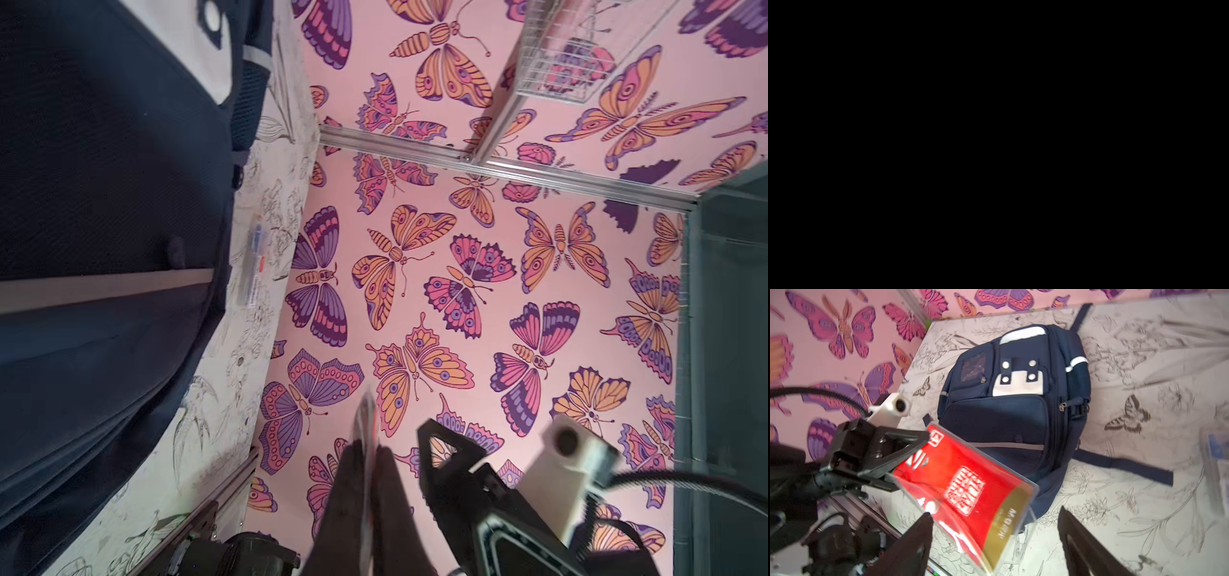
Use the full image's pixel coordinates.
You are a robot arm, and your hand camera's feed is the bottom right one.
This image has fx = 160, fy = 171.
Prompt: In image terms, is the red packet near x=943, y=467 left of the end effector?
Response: yep

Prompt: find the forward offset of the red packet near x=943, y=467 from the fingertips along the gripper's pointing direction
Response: Along the gripper's pointing direction, the red packet near x=943, y=467 lies ahead of the fingertips by 8.6 centimetres.

